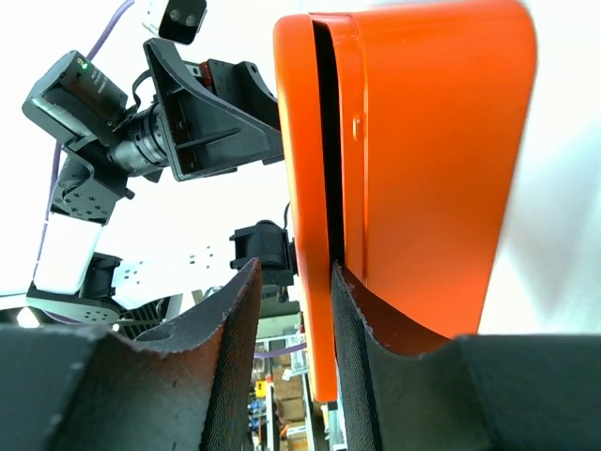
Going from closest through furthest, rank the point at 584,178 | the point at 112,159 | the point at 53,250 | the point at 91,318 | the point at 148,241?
the point at 584,178, the point at 112,159, the point at 53,250, the point at 91,318, the point at 148,241

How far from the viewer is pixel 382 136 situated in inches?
4.50

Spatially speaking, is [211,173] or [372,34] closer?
[372,34]

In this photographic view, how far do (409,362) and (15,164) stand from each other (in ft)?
2.934

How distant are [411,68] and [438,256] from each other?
0.229 ft

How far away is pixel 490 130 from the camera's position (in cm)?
11.7

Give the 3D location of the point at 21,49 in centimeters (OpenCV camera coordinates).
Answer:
(-48.4, -30.2, 62.7)

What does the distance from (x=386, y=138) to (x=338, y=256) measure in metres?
0.049

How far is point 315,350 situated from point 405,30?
12.6cm

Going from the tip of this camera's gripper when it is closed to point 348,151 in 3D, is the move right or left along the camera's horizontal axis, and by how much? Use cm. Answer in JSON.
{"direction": "right", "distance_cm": 1.8}

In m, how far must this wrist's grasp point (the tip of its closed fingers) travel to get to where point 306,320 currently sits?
0.024

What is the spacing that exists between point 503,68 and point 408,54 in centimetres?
3.0

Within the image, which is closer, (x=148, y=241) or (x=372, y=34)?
(x=372, y=34)

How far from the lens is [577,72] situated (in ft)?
0.312

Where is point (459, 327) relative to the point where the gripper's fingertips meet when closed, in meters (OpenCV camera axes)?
(0.072, 0.027, 0.011)

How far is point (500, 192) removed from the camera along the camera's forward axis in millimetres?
129

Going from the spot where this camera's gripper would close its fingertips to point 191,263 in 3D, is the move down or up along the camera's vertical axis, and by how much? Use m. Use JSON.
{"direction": "down", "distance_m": 0.038}

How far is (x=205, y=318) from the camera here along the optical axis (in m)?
0.087

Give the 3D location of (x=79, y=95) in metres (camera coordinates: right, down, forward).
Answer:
(-0.178, -0.104, 0.291)

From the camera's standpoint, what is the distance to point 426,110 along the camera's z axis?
0.112 m

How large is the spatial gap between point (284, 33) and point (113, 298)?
0.525m

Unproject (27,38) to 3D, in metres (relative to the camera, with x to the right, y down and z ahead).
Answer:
(-0.467, -0.319, 0.621)

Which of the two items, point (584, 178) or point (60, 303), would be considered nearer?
point (584, 178)

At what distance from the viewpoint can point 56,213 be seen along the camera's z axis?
1.248 ft

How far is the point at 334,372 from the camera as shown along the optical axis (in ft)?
0.545

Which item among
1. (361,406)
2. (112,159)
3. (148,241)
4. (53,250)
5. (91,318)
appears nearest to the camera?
(361,406)

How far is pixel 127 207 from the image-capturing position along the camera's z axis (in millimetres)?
819
